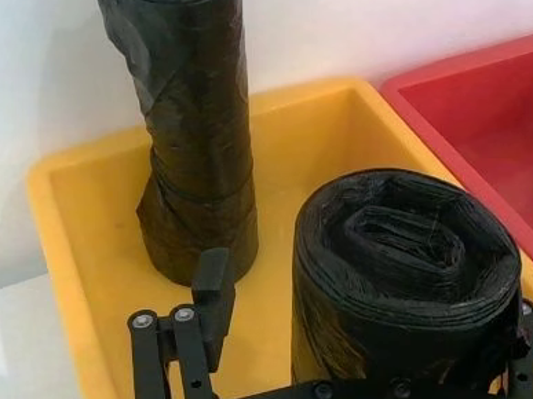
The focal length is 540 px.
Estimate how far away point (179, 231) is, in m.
0.254
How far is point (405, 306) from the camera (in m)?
0.116
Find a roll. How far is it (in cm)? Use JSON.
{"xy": [408, 268], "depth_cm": 12.9}
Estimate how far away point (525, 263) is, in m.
0.212
